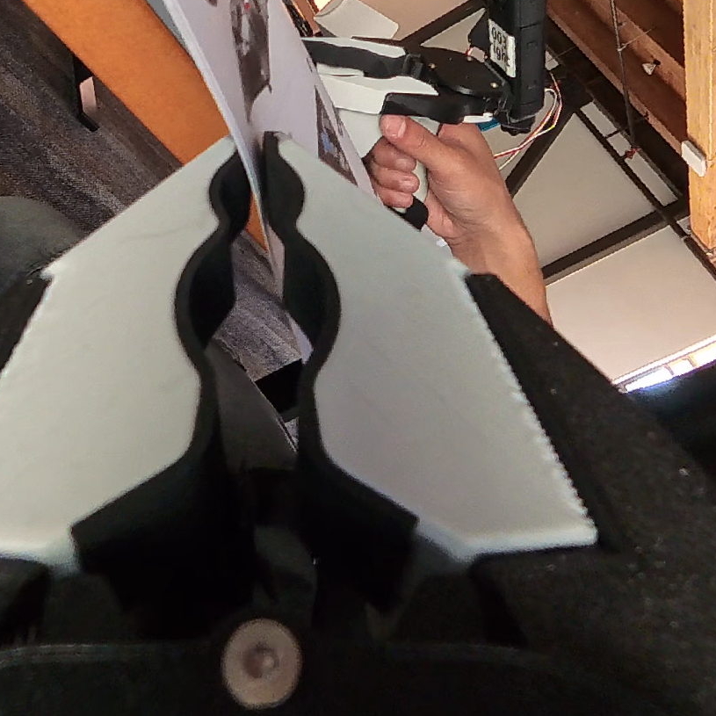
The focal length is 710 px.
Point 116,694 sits 0.05 metres from the camera.
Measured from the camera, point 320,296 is 0.10 metres away.
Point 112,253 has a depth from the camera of 0.09 metres.
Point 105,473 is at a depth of 0.07 metres.
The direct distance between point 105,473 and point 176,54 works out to 0.20 metres.
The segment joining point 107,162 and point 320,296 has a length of 2.06 metres.
